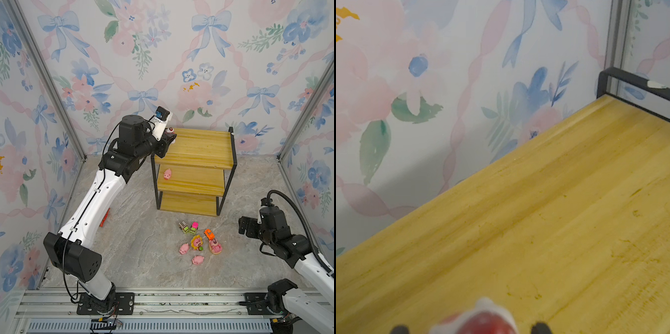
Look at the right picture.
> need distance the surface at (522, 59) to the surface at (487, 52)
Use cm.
Approximately 8.7 cm
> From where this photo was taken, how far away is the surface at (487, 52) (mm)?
Approximately 527 mm
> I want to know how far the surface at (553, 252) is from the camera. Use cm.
Approximately 20.5 cm
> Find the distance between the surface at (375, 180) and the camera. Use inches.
Approximately 18.4 in
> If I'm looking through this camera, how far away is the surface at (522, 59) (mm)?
Approximately 592 mm
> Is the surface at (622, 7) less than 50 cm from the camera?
No
